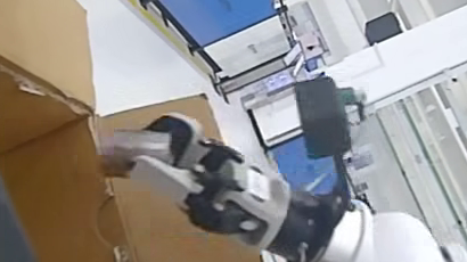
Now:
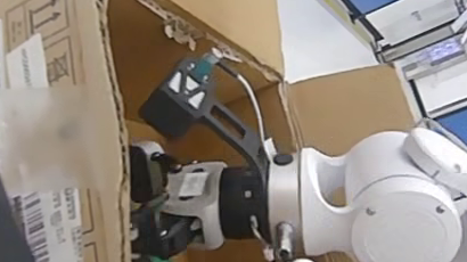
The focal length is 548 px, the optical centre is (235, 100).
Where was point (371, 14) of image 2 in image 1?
[210, 46]
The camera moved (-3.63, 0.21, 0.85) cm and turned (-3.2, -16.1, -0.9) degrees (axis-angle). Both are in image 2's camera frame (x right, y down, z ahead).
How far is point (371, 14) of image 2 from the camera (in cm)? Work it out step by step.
Same point in image 1: (210, 46)
Lens distortion: small
Without the rotation = (210, 46) rotated by (3.2, 16.1, 0.9) degrees = (368, 14)
Disparity in x = 368 - 371 = -3 px, too small to triangulate
Depth by eye ~ 489.6 cm
